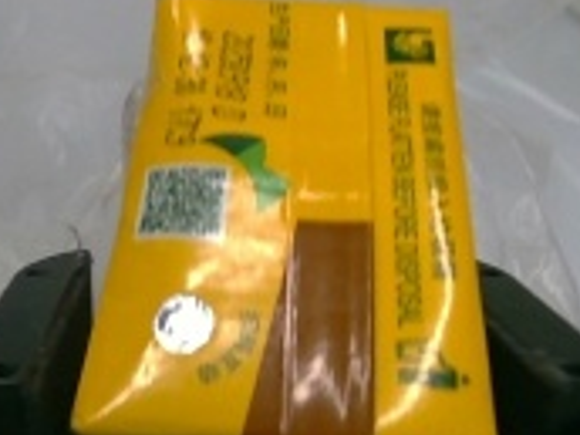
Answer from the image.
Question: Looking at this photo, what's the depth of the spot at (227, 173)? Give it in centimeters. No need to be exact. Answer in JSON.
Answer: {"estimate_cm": 8}

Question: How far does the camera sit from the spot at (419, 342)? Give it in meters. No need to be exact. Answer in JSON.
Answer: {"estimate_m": 0.07}

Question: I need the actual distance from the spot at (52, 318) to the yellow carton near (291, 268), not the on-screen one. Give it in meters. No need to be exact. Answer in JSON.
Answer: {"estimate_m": 0.03}

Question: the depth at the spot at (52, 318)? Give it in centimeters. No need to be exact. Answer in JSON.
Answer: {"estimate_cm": 8}

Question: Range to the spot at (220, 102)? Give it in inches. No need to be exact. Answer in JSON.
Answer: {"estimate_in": 3}

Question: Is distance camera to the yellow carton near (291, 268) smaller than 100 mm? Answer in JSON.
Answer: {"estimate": true}

